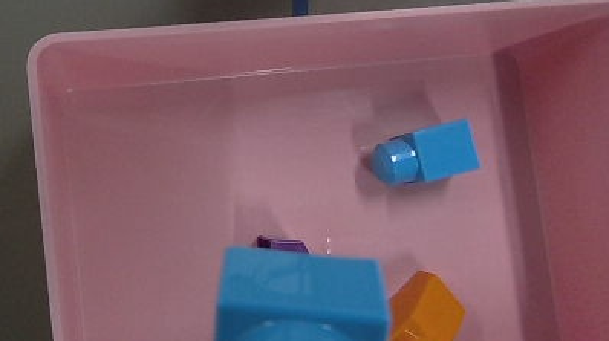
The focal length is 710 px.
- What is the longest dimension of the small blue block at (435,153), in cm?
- 6.2 cm
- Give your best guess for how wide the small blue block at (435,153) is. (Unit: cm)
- 3.1 cm
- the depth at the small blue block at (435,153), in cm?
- 42.5 cm
